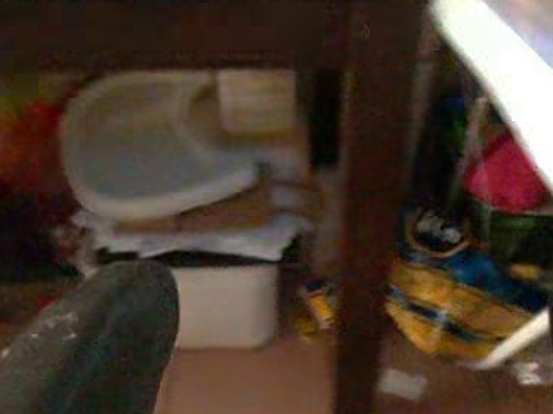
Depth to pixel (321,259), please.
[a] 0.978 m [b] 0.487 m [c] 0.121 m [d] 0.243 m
a
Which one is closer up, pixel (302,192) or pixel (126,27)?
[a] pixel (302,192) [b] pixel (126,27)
b
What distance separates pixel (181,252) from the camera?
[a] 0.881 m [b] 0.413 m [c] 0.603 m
a
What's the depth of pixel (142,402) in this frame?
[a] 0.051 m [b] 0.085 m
b
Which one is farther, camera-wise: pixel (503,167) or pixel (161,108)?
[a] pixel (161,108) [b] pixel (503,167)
a
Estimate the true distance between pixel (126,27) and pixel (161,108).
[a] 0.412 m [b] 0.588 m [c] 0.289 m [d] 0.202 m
b
